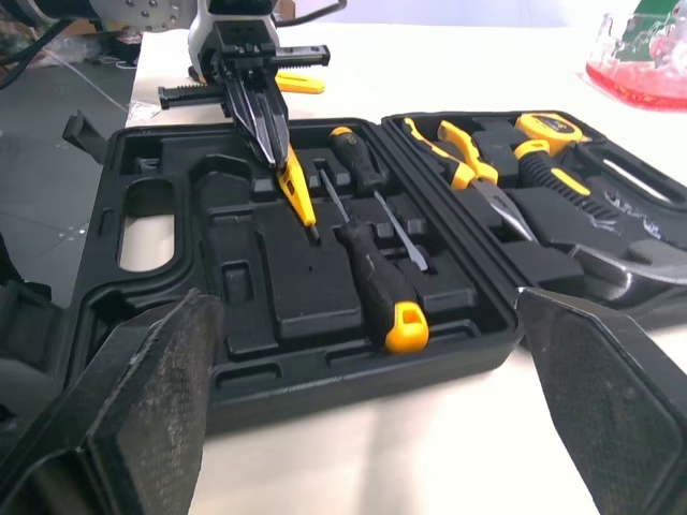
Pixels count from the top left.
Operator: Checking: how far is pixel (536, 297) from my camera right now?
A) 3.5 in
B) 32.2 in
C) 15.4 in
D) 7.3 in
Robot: A
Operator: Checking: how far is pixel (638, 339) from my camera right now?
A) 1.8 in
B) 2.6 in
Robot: B
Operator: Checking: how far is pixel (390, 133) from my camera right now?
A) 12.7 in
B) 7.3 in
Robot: A
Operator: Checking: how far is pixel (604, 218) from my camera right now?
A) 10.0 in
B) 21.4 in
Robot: A
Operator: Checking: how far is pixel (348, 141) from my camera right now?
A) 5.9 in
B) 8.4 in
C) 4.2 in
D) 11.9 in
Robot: D
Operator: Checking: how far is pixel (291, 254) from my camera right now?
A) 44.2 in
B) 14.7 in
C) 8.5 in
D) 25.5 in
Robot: C
